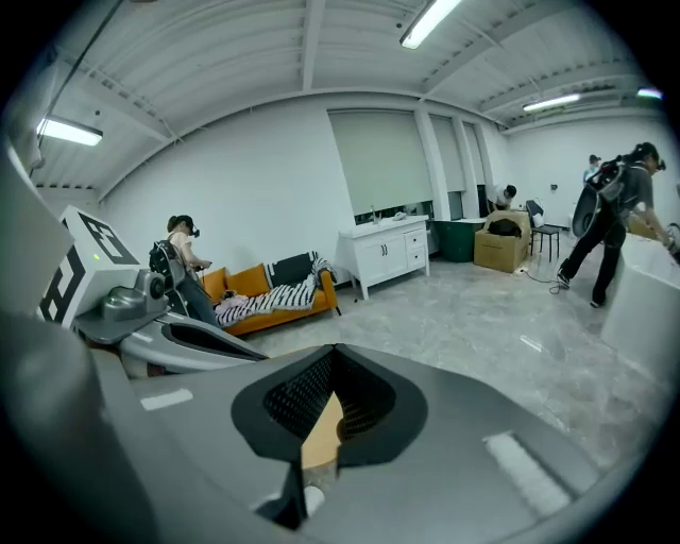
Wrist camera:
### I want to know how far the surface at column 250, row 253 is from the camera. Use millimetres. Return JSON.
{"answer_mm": 1926}

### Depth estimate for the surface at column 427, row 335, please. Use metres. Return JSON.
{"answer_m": 1.109}

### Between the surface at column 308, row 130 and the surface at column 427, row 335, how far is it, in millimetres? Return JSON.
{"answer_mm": 2597}

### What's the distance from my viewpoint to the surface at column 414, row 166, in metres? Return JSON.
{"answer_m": 2.243}

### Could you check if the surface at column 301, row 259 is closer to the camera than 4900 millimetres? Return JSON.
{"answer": true}

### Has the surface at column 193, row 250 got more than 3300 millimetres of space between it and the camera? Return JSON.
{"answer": false}

